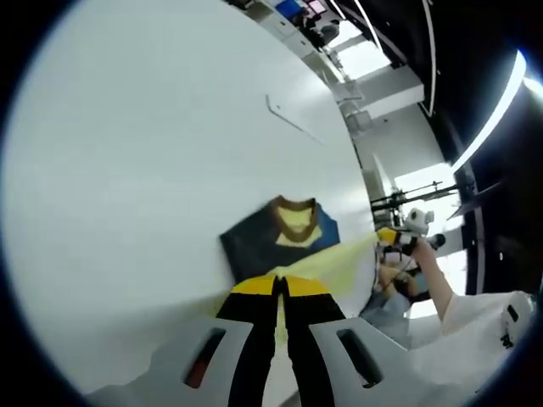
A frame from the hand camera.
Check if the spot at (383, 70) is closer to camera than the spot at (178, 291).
no
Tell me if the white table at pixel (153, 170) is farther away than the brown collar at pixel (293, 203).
no
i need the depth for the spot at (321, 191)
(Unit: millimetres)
I'd say 430 millimeters.
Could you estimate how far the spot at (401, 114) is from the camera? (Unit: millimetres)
Looks like 3876 millimeters.
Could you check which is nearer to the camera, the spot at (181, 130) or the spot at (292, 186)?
The spot at (181, 130) is nearer.
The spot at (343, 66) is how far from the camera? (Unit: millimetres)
3876 millimeters.
